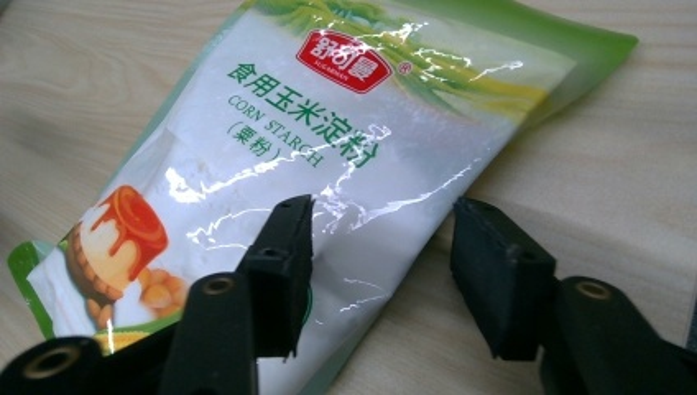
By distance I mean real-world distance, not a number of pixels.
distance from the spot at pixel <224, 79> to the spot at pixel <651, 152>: 139 mm.
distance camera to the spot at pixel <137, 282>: 96 mm.
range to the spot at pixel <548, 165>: 117 mm.
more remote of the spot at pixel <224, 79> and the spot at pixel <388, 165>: The spot at pixel <224, 79>.
